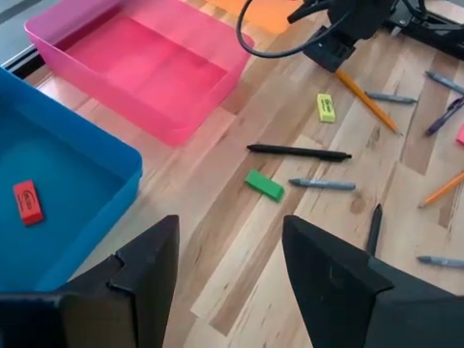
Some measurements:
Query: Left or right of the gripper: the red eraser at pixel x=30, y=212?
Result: left
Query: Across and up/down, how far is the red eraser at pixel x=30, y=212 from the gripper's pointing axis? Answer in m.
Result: 0.202 left, 0.095 down
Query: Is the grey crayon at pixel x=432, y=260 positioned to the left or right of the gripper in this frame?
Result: right
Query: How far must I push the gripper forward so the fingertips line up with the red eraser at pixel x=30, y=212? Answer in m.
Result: 0.205
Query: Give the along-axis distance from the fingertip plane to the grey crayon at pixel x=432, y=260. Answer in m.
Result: 0.217
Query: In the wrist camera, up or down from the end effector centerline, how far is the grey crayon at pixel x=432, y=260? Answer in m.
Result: 0.164 down
